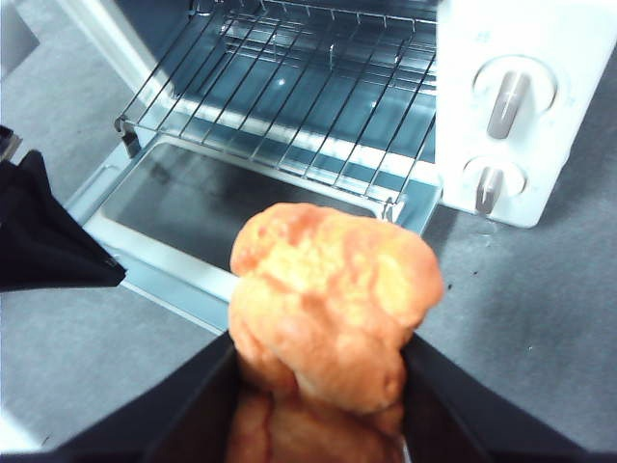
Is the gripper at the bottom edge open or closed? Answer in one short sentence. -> It is partly open, with its fingers kept apart by what is between them.
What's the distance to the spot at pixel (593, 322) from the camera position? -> 29.2 cm
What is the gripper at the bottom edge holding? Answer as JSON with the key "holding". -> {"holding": "a golden-brown, bread-like item"}
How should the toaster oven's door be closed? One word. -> Gently
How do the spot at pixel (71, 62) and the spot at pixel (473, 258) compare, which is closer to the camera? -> the spot at pixel (473, 258)
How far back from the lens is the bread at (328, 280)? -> 9.1 cm
